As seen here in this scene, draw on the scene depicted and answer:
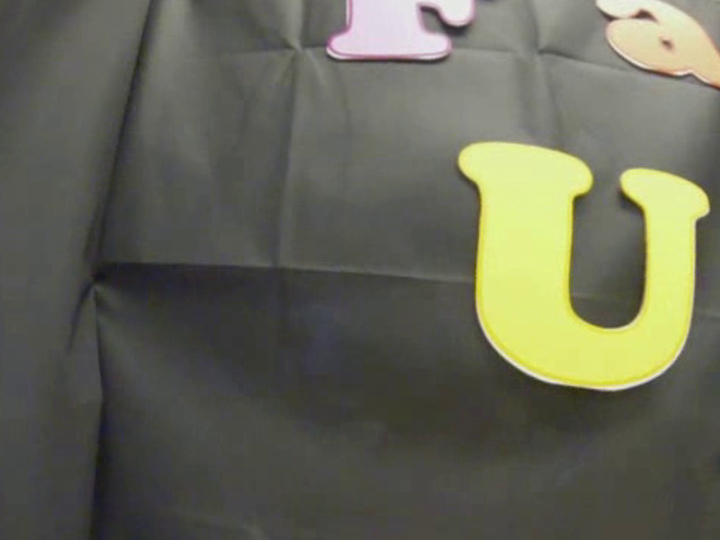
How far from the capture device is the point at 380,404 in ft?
1.91

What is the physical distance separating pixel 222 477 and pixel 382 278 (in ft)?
1.25

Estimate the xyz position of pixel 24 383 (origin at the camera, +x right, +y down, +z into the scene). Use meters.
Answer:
(-0.432, 0.153, 0.489)

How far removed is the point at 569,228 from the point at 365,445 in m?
0.42

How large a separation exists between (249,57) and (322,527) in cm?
81.8

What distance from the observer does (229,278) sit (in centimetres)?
63.9

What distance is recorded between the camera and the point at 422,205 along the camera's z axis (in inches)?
24.43

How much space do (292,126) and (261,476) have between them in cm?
56.7

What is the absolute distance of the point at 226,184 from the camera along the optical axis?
2.189ft

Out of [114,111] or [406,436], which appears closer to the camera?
[406,436]

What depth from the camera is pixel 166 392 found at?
0.61 m

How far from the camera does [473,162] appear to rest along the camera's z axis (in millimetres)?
617

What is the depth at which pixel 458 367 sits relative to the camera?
1.892 feet

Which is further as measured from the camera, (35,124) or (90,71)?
(90,71)

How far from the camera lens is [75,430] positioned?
1.824 feet

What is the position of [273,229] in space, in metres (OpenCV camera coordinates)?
(-0.116, -0.064, 0.644)

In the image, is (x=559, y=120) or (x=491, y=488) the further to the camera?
(x=559, y=120)

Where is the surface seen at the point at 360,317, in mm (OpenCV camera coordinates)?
(0, 69, 606)

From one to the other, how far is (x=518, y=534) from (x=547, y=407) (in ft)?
0.64

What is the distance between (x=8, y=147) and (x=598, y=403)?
852 millimetres

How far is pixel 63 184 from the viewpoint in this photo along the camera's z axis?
1.908ft
